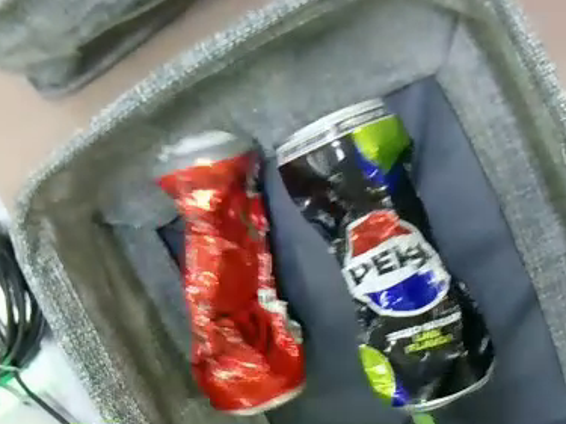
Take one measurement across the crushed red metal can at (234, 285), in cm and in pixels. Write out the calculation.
Real size ~ 13.6 cm
Endpoints: (207, 133), (258, 412)
Size in the image = sqrt((258 - 207)**2 + (412 - 133)**2) = 284 px
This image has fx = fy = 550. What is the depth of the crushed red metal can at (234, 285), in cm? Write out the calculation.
Distance = focal length * real size / size in the image = 550 * 13.6 / 284 = 26.3 cm
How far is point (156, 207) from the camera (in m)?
0.280
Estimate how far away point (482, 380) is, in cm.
22.4
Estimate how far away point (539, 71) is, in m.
0.151
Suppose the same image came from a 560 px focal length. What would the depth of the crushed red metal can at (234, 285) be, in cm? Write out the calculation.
Distance = focal length * real size / size in the image = 560 * 13.6 / 284 = 26.8 cm
